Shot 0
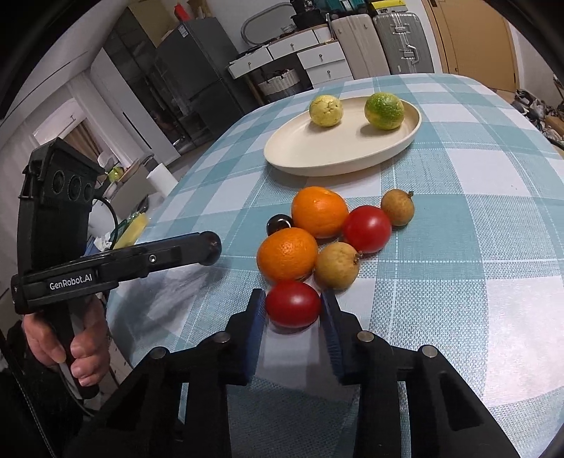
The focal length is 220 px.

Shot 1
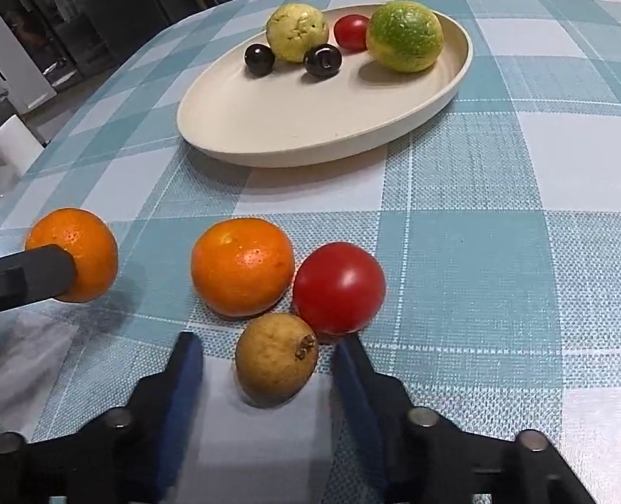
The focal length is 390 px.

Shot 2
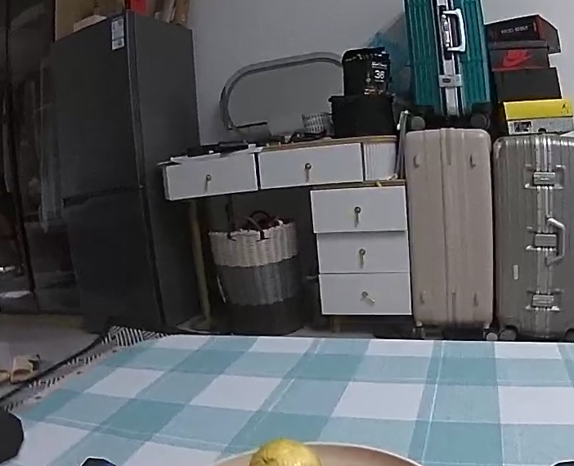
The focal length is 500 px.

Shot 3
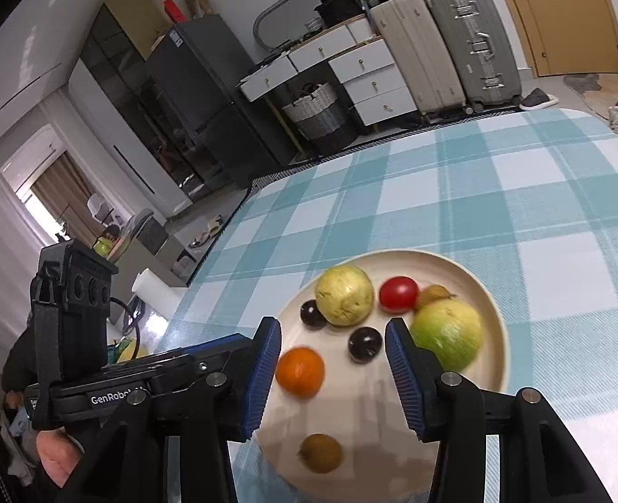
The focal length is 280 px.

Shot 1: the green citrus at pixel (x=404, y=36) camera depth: 19 cm
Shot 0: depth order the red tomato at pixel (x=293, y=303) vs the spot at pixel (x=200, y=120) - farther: the spot at pixel (x=200, y=120)
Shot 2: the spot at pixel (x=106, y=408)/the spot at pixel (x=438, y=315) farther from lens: the spot at pixel (x=438, y=315)
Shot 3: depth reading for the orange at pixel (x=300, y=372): 19 cm
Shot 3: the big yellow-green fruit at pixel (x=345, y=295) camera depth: 20 cm
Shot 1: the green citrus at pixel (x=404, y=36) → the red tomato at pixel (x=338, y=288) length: 16 cm
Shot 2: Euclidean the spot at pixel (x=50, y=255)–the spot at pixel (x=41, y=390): 109 cm
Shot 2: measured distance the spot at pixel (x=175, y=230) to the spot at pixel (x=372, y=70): 108 cm
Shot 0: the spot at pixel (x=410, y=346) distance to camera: 9 cm
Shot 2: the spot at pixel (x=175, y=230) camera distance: 220 cm
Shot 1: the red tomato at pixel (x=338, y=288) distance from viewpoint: 12 cm
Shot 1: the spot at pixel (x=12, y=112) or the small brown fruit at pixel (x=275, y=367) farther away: the spot at pixel (x=12, y=112)
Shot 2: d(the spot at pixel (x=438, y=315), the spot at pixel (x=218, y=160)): 102 cm
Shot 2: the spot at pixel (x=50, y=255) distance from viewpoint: 257 cm
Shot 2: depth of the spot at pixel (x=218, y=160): 195 cm
